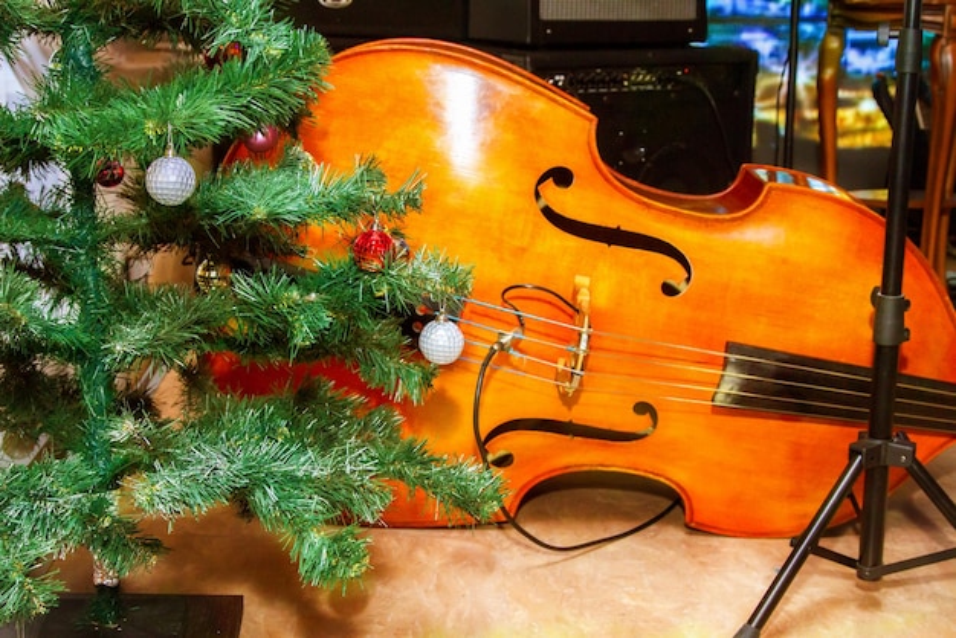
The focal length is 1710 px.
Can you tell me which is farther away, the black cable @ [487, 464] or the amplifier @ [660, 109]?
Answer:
the amplifier
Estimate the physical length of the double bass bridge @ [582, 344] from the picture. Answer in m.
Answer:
0.16 meters
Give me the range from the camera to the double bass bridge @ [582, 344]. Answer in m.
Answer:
2.24 meters
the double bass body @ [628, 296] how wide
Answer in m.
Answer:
0.62 meters
